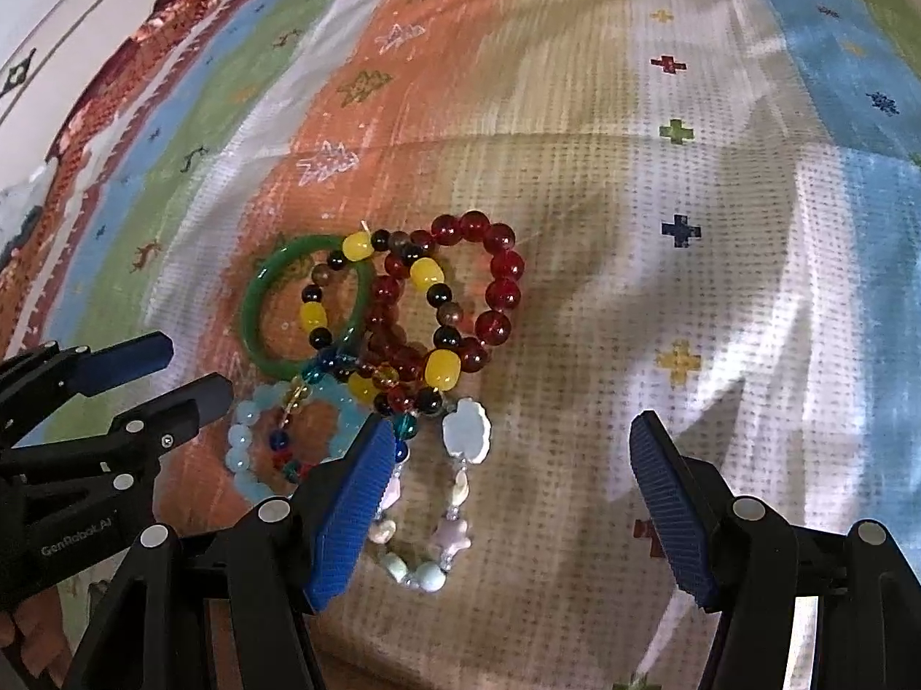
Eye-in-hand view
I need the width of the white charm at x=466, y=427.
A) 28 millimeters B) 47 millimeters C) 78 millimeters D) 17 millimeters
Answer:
D)
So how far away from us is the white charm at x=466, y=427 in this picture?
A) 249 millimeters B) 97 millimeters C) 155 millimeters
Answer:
C)
